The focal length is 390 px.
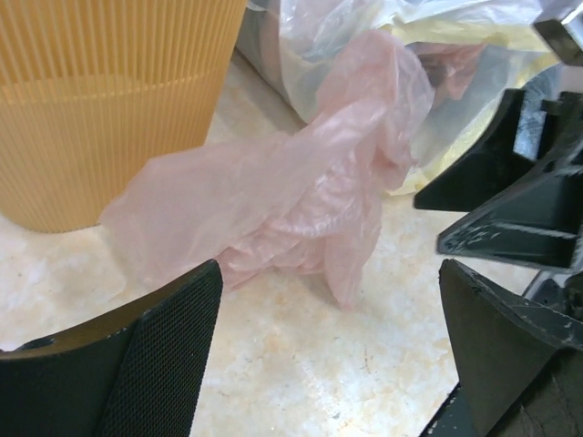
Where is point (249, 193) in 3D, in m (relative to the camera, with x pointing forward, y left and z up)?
(0.280, 0.029, 0.017)

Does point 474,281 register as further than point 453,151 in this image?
No

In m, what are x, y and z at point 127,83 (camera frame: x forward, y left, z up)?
(0.272, 0.108, 0.090)

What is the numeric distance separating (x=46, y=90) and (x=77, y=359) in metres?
0.231

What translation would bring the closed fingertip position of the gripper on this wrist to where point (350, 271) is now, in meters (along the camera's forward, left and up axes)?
(0.254, -0.046, -0.036)

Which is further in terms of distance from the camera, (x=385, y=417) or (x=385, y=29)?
(x=385, y=417)

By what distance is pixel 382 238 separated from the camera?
0.524 m

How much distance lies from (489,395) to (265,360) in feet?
1.092

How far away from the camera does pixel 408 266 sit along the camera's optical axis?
0.514m

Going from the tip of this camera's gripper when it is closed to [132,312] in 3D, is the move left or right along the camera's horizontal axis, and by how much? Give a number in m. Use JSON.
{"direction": "left", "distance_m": 0.053}

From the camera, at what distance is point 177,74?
284 mm

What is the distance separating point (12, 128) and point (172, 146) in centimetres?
11.9

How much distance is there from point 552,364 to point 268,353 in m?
0.367

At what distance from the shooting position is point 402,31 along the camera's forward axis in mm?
394

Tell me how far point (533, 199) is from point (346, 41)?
0.872 feet

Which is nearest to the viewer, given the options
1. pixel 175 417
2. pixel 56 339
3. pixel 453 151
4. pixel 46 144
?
pixel 56 339

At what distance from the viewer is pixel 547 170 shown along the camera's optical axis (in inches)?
8.37

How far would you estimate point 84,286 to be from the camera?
0.394 m

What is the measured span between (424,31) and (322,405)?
40.9 cm

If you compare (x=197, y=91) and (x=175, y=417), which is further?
(x=197, y=91)

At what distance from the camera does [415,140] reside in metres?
0.610

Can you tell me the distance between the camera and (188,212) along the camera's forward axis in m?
0.301

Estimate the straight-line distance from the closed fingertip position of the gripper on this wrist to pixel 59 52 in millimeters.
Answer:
196

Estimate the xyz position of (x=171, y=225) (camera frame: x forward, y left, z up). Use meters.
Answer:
(0.313, 0.091, -0.005)

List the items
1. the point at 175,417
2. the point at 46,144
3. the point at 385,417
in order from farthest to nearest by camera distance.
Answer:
the point at 385,417
the point at 46,144
the point at 175,417

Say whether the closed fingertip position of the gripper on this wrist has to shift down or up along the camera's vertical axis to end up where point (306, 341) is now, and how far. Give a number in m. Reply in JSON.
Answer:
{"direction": "down", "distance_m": 0.114}

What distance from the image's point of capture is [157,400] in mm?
99
